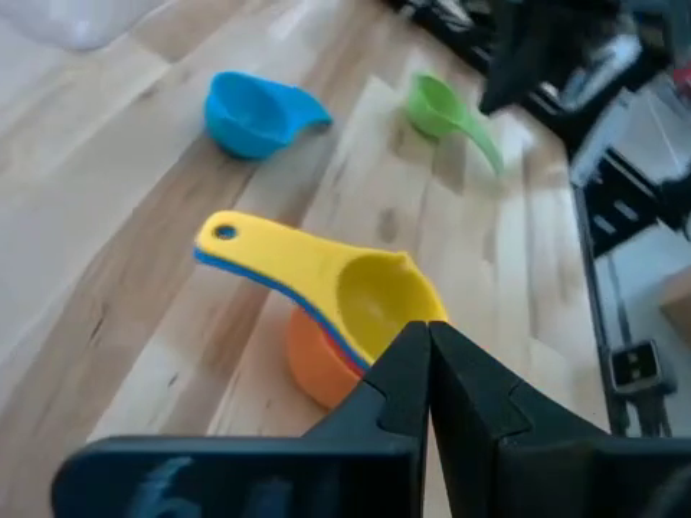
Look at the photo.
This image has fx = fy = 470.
> Point [467, 409] or point [554, 41]: which one is farther away from the camera? Reply in plain English.
I think point [554, 41].
> Compared with point [323, 125], is point [583, 41] closer to the camera?
yes
> quick q: point [236, 131] under 5.6 inches from the cam?
no
> Answer this for the image: point [665, 210] closer to the camera than point [258, 163]?
no
> Work out how far point [554, 41] is from point [258, 163]. Reply in plain English.
Close to 8.7 inches.
